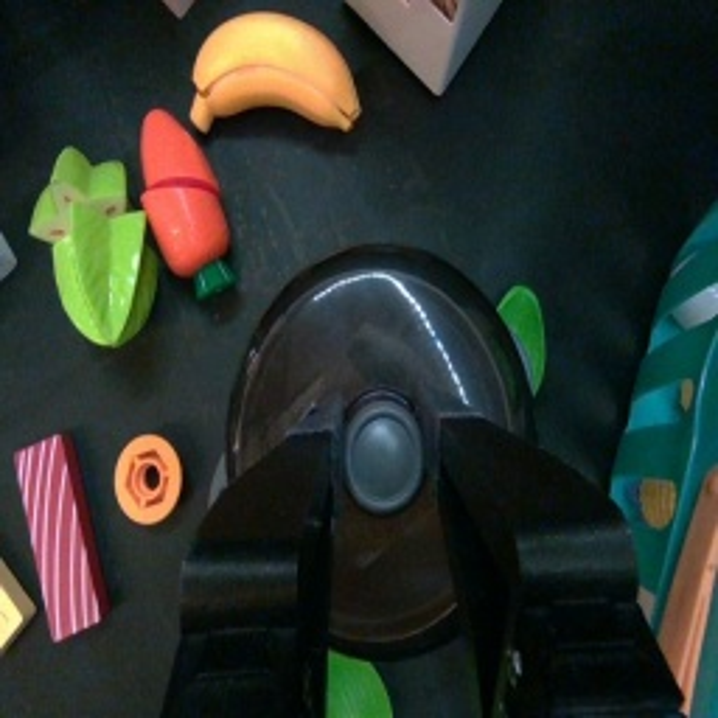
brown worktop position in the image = no brown worktop in this image
